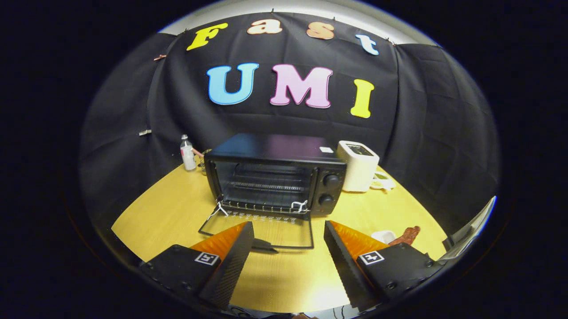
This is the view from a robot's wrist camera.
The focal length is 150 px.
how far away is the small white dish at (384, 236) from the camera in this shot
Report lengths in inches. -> 9.8 in
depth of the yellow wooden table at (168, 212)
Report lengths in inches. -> 12.8 in
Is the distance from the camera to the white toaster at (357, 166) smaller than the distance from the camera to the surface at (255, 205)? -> No
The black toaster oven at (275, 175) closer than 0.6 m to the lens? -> Yes
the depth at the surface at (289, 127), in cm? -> 84.7 cm
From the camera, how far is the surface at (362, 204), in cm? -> 41.6 cm
